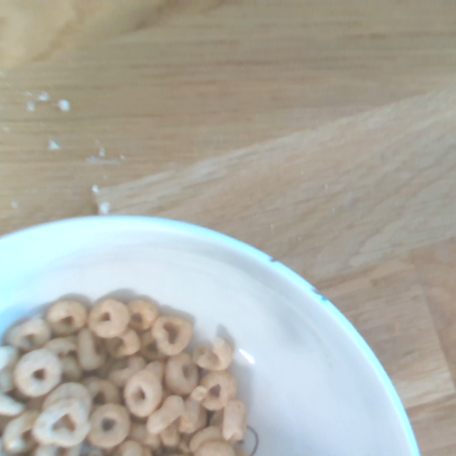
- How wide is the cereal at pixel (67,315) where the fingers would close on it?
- Around 11 mm
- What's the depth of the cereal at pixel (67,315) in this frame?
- Around 175 mm
